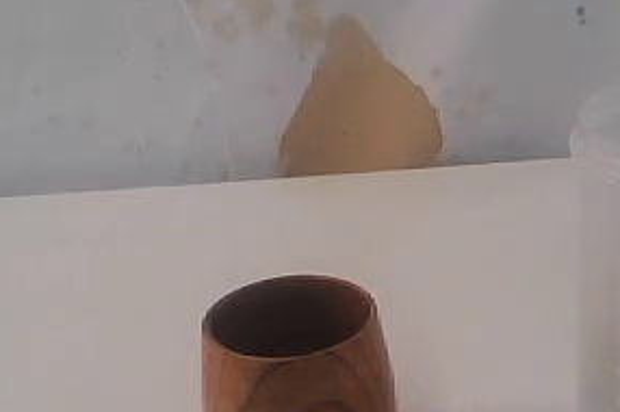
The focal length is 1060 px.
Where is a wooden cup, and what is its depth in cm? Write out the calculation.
Position in the image: (295, 395)
Edges: (205, 408), (393, 387)
Apparent size = √((393 - 205)² + (408 - 387)²) = 189 px
True size ≈ 6.9 cm
Depth = focal length · true size / apparent size = 1060 · 6.9 / 189 = 38.7 cm
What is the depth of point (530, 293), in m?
0.556
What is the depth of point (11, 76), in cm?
70.2
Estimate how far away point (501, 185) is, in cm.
68.6
